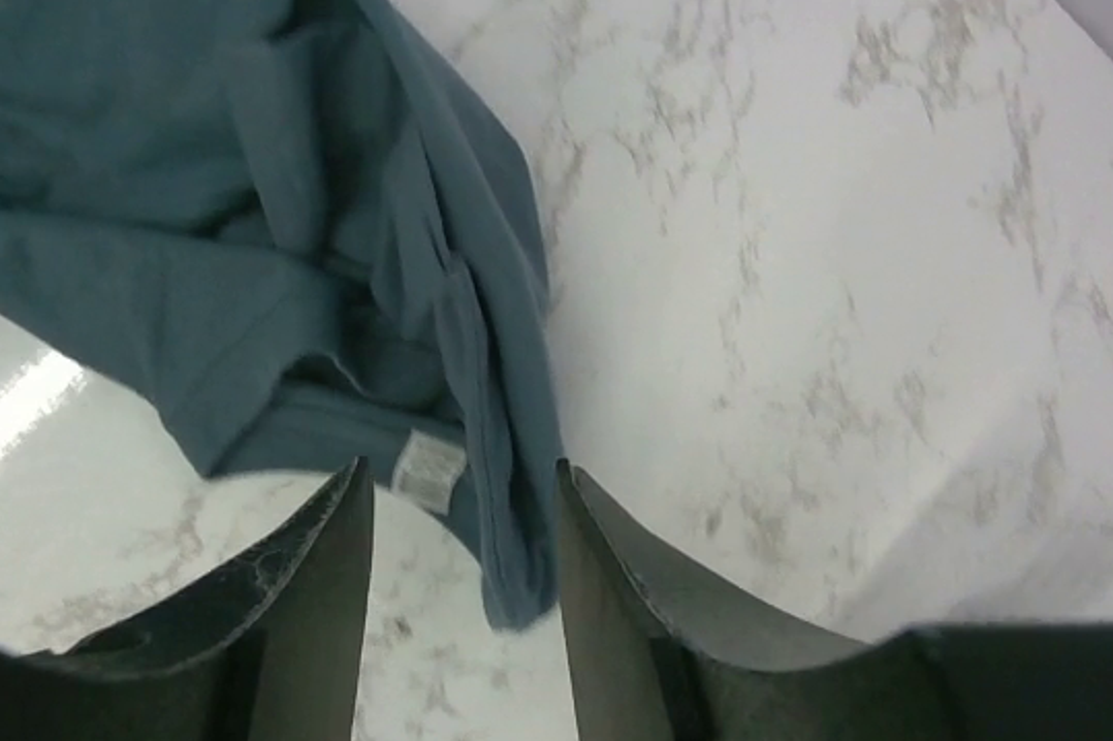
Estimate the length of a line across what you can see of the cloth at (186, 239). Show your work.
True size ≈ 18.0 cm
Edge pixels: (55, 346), (427, 44)
Size in pixels = sqrt((427 - 55)^2 + (346 - 44)^2) = 479 px
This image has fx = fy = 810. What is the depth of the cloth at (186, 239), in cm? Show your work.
Distance = focal length * true size / size in pixels = 810 * 18.0 / 479 = 30.4 cm
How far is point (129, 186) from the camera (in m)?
0.31
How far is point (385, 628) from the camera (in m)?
0.34
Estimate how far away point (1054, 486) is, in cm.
40.4
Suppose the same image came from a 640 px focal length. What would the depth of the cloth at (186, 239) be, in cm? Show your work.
Distance = focal length * true size / size in pixels = 640 * 18.0 / 479 = 24.1 cm
